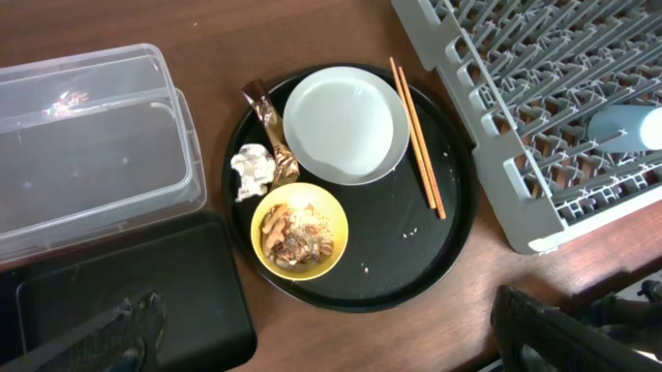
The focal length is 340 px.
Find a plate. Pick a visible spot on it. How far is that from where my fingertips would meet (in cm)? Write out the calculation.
Where the fingertips would meet: pixel (328, 305), depth ≈ 9.5 cm
Plate: pixel (345, 115), depth ≈ 51.5 cm
Ahead = object depth - fingertip depth = 51.5 - 9.5 = 42.0 cm
Right of the fingertips ≈ 2.2 cm
Down from the fingertips ≈ -14.3 cm
Straight-line distance = sqrt(ahead^2 + right^2 + down^2) = sqrt(42.0^2 + 2.2^2 + (-14.3)^2) = 44.4 cm
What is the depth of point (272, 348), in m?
0.425
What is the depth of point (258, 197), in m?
0.460
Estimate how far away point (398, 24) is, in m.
0.582
